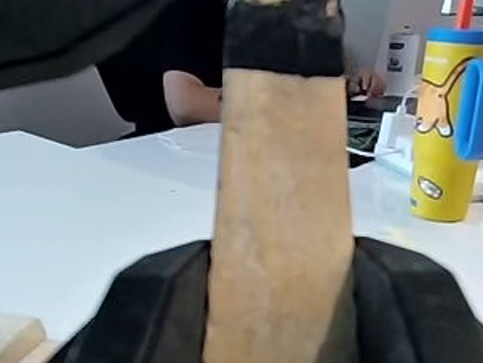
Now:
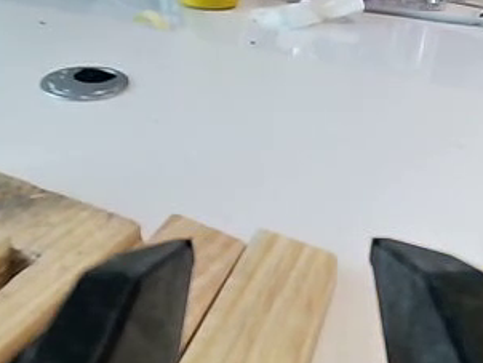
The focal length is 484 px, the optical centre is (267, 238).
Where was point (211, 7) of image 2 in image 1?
[442, 219]
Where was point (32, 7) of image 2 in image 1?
hidden
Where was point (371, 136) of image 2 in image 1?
out of view
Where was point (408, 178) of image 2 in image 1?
out of view
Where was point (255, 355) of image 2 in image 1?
out of view
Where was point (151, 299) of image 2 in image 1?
on the gripper
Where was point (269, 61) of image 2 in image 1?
out of view
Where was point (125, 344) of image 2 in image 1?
on the gripper
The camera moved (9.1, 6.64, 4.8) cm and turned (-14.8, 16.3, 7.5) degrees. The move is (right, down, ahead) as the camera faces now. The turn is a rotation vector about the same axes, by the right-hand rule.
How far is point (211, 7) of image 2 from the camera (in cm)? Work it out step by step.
Same point in image 1: (442, 219)
Lens distortion: small
Corrected for the turn = (442, 219) rotated by (14.8, -16.3, -7.5) degrees = (290, 80)
Parallax in x = 290 - 211 = 79 px
Pixels from centre = 290 - 267 = 23 px
Depth = (focal length * move right - pixels from centre * move ahead) / parallax = (484 * 9.1 - 23 * 4.8) / 79 = (4404.4 - 110.4) / 79 = 4294 / 79 = 54.4 cm
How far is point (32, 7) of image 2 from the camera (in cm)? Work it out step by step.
Same point in image 1: hidden, so can't triangulate
Estimated depth: about 48.9 cm
